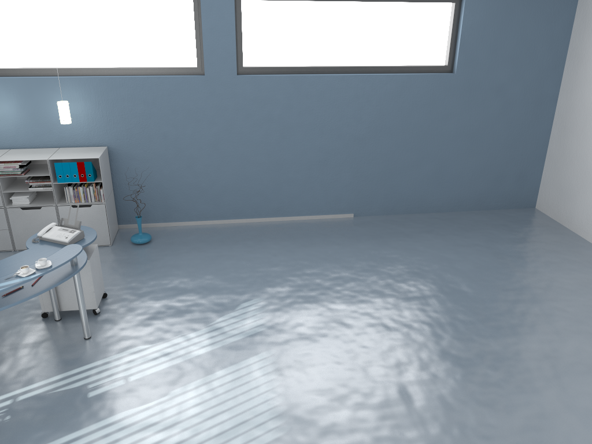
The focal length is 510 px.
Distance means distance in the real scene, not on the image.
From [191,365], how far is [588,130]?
5741mm

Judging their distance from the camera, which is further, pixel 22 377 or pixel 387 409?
pixel 22 377

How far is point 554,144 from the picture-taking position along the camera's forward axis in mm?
7344

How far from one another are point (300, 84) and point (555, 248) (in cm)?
387

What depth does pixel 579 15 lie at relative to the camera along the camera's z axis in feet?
22.0

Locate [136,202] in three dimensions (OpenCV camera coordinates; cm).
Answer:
(-214, -26, 687)

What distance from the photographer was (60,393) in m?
4.02

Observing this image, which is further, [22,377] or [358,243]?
[358,243]

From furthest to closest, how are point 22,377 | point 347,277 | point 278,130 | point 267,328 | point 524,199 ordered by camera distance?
point 524,199 > point 278,130 > point 347,277 > point 267,328 > point 22,377

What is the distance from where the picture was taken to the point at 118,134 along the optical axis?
6.49 m

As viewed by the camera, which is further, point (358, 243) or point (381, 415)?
point (358, 243)

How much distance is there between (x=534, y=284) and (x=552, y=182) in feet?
7.82

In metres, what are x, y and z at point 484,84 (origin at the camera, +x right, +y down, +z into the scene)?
(2.56, -1.87, 6.96)

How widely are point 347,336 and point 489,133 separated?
4093 mm

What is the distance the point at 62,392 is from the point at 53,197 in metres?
3.11

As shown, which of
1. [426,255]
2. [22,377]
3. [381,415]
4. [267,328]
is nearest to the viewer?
[381,415]

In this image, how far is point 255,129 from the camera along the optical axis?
6734 mm

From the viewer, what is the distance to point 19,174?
5.96 metres

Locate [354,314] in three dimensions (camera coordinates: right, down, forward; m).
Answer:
(0.58, 0.92, 5.10)

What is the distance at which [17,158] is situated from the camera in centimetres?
598

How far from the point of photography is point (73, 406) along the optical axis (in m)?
3.90

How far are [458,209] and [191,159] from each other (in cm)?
395

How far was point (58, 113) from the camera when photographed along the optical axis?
6.29 meters
